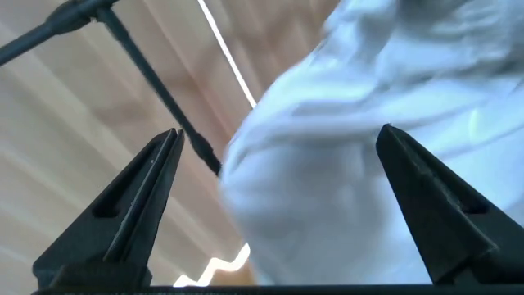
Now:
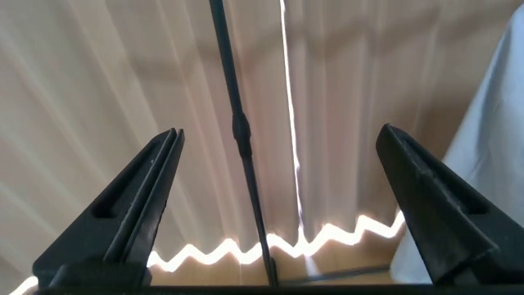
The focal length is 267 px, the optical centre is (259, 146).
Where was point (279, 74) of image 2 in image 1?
[233, 78]
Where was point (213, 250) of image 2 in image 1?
[237, 256]
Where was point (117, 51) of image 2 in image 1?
[79, 108]
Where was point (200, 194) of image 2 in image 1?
[205, 210]
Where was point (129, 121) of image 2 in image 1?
[115, 166]
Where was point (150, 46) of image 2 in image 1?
[106, 94]
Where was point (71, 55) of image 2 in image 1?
[39, 126]
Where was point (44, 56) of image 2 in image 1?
[16, 135]
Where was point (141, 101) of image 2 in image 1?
[118, 145]
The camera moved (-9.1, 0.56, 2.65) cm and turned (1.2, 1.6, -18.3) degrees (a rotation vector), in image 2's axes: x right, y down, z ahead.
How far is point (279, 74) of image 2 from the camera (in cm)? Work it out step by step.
In image 1: (233, 78)
Lens distortion: small
Without the rotation = (233, 78) rotated by (-1.2, -1.6, 18.3) degrees = (247, 78)
Disparity in x = 247 − 279 = -32 px
Pixels from centre = 247 − 259 = -12 px
Depth = (focal length × move right − pixels from centre × move ahead) / disparity = (267 × (-9.1) − (-12) × 2.65) / (-32) = (-2429.7 − (-31.8)) / (-32) = -2397.9 / (-32) = 74.9 cm
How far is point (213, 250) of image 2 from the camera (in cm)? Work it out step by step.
In image 1: (237, 256)
Lens distortion: small
Without the rotation = (237, 256) rotated by (-1.2, -1.6, 18.3) degrees = (195, 249)
Disparity in x = 195 − 213 = -18 px
Pixels from centre = 195 − 259 = -64 px
Depth = (focal length × move right − pixels from centre × move ahead) / disparity = (267 × (-9.1) − (-64) × 2.65) / (-18) = (-2429.7 − (-169.6)) / (-18) = -2260.1 / (-18) = 125.6 cm
